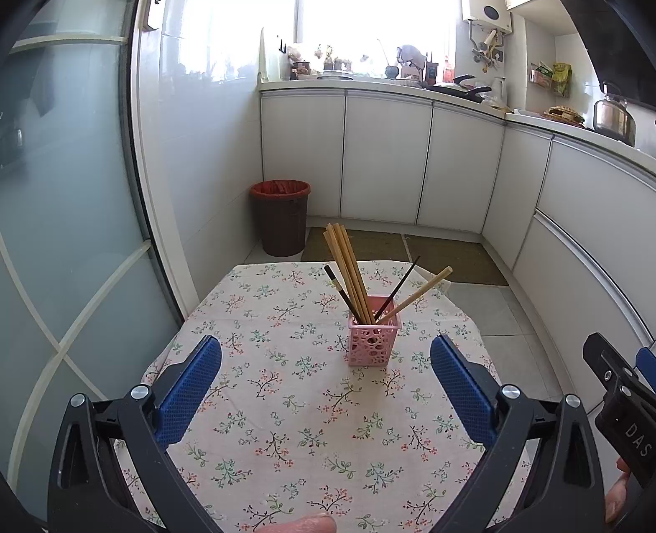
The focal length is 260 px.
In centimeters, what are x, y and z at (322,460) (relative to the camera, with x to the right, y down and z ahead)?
(-0.7, 26.0, 27.6)

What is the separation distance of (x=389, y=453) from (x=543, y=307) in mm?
843

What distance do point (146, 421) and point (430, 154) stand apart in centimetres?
129.4

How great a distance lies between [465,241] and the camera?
1.336 meters

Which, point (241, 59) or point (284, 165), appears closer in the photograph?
point (241, 59)

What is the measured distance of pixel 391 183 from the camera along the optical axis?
1.186 metres

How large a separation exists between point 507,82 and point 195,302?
205.2cm

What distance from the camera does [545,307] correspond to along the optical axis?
0.692 metres

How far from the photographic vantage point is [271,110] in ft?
3.384

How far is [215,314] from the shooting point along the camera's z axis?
0.500 meters

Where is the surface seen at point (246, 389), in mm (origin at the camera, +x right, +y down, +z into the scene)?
(-129, 196, 363)

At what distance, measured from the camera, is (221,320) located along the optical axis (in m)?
0.486

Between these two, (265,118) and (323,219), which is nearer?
(265,118)

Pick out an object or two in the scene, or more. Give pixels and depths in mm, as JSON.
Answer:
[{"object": "floral cloth", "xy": [285, 411], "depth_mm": 337}]

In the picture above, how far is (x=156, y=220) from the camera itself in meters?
0.379

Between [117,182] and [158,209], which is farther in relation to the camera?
[158,209]

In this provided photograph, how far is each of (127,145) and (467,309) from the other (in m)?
1.122

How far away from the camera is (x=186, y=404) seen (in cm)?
7.4
